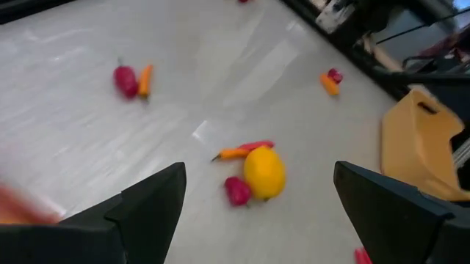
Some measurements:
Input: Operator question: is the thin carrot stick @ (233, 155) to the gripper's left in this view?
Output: Yes.
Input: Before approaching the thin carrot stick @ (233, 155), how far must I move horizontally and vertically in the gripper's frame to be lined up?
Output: 15 millimeters to the left, 78 millimeters down.
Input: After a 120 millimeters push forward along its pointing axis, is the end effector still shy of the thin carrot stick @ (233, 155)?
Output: Yes.
